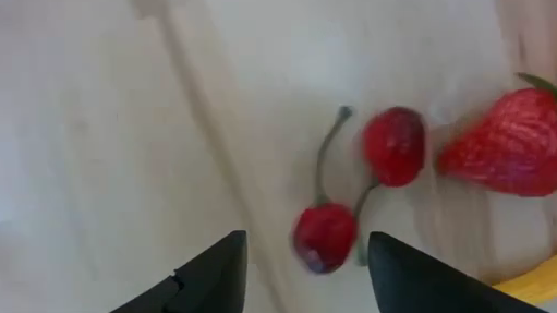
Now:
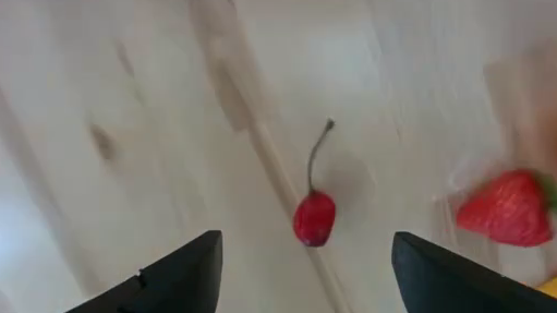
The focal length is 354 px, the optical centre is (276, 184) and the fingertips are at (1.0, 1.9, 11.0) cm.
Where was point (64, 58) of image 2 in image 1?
out of view
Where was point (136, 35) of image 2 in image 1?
out of view
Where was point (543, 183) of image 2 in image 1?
out of view
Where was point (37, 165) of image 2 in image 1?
out of view
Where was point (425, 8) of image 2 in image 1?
out of view
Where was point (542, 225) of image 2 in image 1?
out of view
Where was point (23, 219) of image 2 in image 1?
out of view
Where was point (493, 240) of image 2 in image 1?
[488, 189]
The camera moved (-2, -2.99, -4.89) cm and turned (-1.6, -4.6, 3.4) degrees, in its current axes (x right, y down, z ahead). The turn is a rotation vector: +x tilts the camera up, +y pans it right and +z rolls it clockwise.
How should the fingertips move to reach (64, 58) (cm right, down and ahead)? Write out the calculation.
In image 1: out of view, so can't triangulate
Depth by eye ≈ 16.4 cm
Right of the camera = (x − centre x) × depth / focal length = (64 − 276) × 16.4 / 354 = -9.8 cm
Down from the camera = (y − centre y) × depth / focal length = (58 − 184) × 16.4 / 354 = -5.8 cm
From the fingertips = (right, down, depth) − fingertips = (-9.8, -5.8, 16.4) − (1.0, 1.9, 11.0) = (-10.8, -7.7, 5.4) cm
Between the fingers? no
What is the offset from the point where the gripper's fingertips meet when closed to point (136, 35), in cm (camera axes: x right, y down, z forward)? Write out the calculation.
In image 1: out of view, so can't triangulate
Depth by eye ≈ 16.0 cm
Right of the camera = (x − centre x) × depth / focal length = (136 − 276) × 16.0 / 354 = -6.3 cm
Down from the camera = (y − centre y) × depth / focal length = (35 − 184) × 16.0 / 354 = -6.7 cm
From the fingertips = (right, down, depth) − fingertips = (-6.3, -6.7, 16.0) − (1.0, 1.9, 11.0) = (-7.3, -8.6, 5.0) cm
Between the fingers? no
